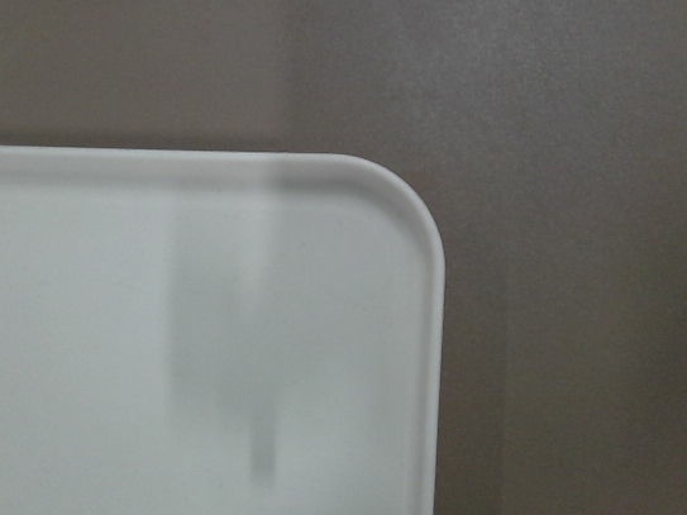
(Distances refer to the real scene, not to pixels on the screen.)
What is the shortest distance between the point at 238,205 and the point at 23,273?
8.1cm

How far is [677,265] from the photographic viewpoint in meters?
0.17

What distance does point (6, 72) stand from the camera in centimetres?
21.1

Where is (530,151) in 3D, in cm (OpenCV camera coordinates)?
(5.8, -3.3, 18.1)

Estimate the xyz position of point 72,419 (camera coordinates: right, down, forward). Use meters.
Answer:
(-0.092, 0.055, 0.200)

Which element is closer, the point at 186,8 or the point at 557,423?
the point at 557,423

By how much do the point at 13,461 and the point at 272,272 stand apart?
0.11 metres

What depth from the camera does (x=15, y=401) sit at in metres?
0.20

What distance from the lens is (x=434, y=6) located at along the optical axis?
0.19 metres

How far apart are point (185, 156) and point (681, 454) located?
179 mm

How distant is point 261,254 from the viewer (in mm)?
193

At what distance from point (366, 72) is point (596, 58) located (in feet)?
0.23

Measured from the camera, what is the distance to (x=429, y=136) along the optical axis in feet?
0.61

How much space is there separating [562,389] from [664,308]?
0.04m

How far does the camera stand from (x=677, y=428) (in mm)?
170

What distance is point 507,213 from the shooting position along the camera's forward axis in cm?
18.1

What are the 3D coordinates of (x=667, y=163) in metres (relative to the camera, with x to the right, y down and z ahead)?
(0.097, -0.028, 0.174)

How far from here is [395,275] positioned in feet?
0.61

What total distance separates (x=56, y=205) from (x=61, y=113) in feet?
0.11

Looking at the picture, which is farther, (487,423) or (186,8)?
(186,8)
